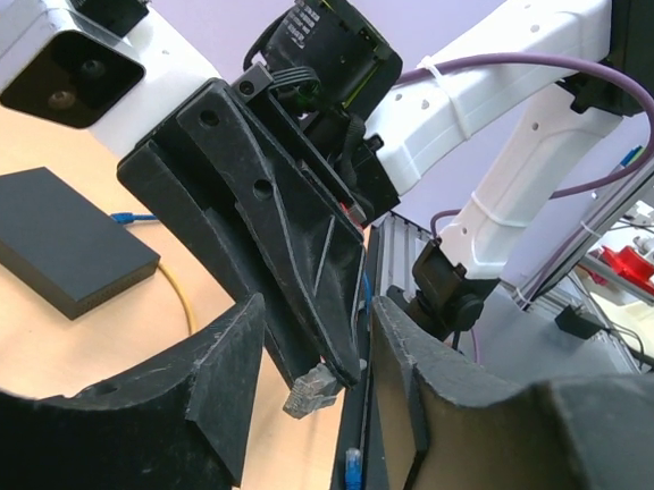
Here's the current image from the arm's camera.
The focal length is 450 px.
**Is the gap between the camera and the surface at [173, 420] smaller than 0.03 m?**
no

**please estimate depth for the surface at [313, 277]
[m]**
0.182 m

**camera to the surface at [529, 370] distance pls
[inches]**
25.7 in

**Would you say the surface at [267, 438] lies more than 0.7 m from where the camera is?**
no

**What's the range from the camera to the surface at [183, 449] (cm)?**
7.0 cm

